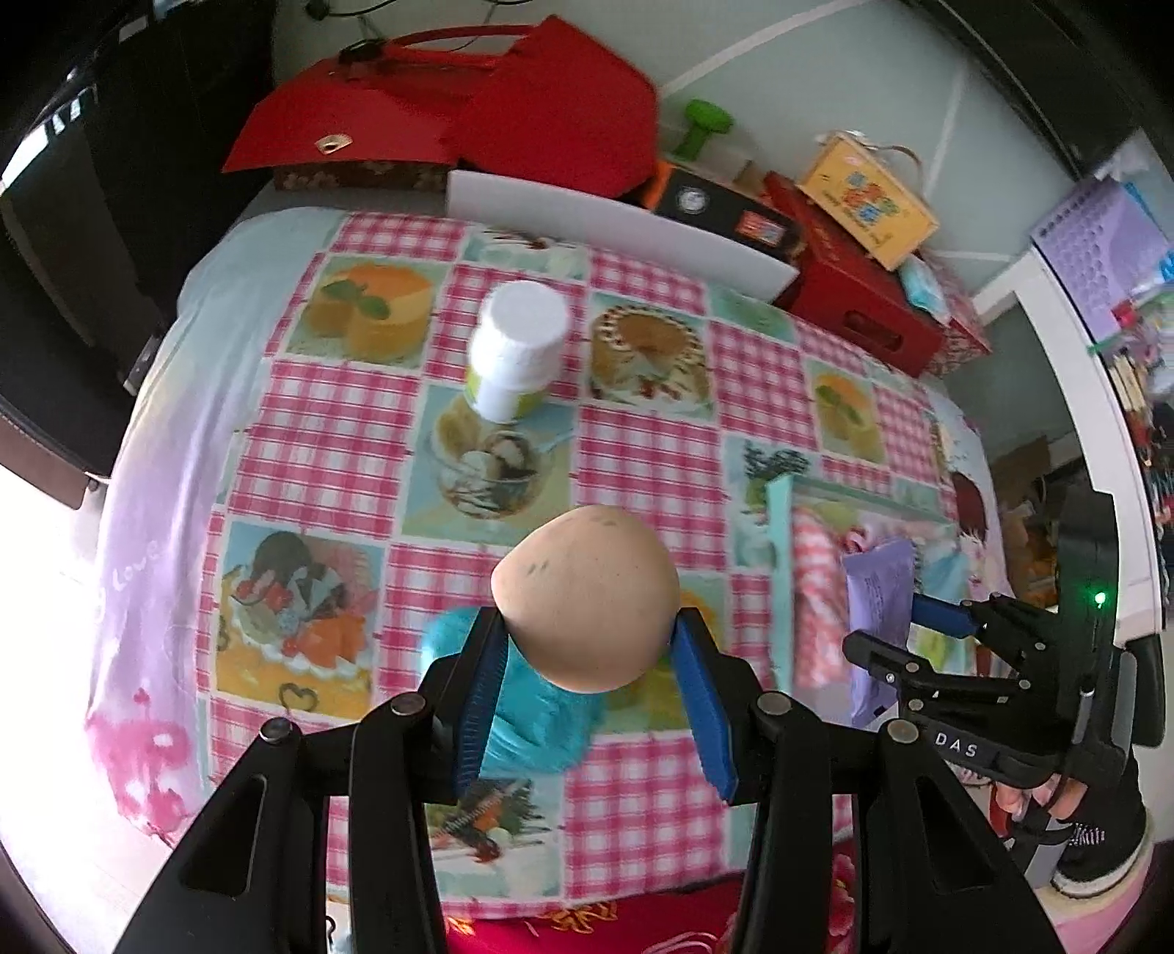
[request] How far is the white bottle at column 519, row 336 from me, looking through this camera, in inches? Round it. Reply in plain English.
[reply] In this image, the depth of the white bottle at column 519, row 336 is roughly 9 inches.
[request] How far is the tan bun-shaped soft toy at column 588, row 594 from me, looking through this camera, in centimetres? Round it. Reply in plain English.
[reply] The tan bun-shaped soft toy at column 588, row 594 sits 10 centimetres from the camera.
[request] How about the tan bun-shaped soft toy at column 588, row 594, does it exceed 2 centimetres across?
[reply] Yes.
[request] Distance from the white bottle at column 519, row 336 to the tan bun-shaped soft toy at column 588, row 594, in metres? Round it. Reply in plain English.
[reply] The actual distance between the tan bun-shaped soft toy at column 588, row 594 and the white bottle at column 519, row 336 is close to 0.17 metres.
